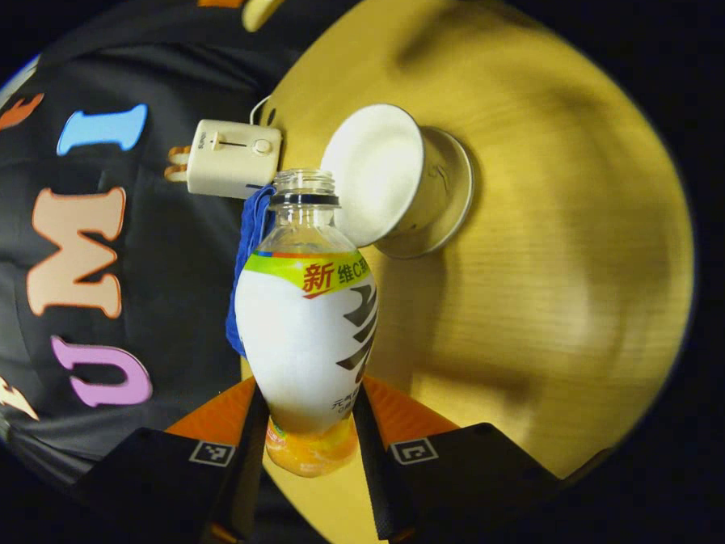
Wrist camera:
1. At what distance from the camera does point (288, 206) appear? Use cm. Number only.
8.9
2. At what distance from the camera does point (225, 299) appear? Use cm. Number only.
61.0
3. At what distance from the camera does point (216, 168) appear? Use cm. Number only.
32.9
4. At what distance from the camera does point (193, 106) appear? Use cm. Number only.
48.2
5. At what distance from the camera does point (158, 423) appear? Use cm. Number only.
43.8
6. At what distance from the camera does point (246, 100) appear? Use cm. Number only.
58.2
